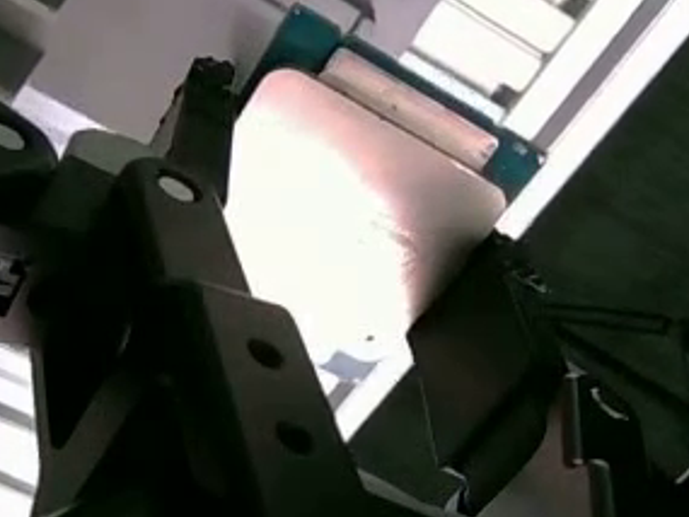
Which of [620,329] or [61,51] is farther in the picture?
[620,329]

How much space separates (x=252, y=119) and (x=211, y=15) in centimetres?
20.6

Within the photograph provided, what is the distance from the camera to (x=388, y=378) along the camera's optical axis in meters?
0.42

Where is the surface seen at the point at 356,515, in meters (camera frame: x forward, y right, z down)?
(0.074, 0.001, 0.020)

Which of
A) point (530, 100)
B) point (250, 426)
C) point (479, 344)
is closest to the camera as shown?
point (250, 426)

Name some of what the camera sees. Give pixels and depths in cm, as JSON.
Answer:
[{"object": "cpu", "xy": [342, 184], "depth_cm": 14.2}]

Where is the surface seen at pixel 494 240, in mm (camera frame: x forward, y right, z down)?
(149, 23, -3)

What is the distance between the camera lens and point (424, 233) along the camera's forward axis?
0.15 m

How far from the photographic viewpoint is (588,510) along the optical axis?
0.10 metres

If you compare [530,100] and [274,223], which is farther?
[530,100]

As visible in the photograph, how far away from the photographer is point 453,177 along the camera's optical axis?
0.468 feet

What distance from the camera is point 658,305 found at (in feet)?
4.67

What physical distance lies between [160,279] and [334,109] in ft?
0.17

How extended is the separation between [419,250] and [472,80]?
215mm

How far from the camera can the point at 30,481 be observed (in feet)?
1.48

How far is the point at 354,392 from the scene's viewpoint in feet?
1.39

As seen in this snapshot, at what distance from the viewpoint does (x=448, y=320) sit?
150 millimetres

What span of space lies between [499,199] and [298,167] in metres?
0.03
